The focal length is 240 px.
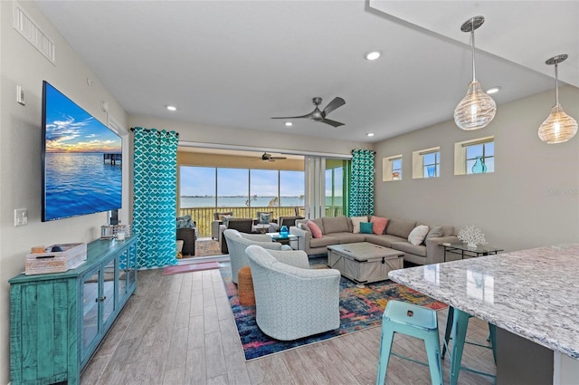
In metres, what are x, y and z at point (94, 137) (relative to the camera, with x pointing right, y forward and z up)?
(-1.96, 2.42, 0.56)

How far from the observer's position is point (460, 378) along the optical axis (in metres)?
1.82

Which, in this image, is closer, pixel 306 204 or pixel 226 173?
pixel 306 204

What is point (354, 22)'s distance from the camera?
2.02 metres

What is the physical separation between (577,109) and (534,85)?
1.81 feet

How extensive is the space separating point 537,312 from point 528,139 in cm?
380

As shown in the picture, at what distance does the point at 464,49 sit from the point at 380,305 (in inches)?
115

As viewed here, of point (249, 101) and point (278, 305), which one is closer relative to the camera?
point (278, 305)

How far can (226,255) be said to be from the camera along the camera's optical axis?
525 centimetres

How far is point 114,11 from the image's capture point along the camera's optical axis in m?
1.92

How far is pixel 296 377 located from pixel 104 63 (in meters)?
3.64

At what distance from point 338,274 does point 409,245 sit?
2.74 m

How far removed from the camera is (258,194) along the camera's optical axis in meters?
9.20

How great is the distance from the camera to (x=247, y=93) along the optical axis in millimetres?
3459

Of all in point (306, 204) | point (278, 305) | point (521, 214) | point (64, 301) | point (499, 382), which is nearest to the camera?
point (499, 382)

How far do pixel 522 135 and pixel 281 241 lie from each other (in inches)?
172

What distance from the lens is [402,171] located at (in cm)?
583

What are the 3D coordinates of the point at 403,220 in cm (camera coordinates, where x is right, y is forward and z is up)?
(260, 551, -64)

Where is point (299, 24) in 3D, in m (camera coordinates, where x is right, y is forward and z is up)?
(0.09, 2.06, 1.43)

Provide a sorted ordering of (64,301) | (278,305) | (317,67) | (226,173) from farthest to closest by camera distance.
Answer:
(226,173)
(317,67)
(278,305)
(64,301)

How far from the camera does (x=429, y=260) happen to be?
4.10 m

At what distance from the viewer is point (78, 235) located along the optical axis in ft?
8.25

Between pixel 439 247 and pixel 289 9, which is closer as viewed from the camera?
pixel 289 9
